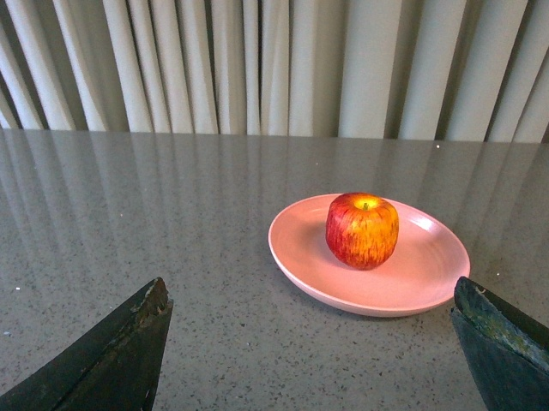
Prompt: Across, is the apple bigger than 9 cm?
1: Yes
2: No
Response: 2

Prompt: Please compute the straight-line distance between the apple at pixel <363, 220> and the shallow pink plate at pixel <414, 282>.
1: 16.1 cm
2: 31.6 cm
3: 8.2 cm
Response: 3

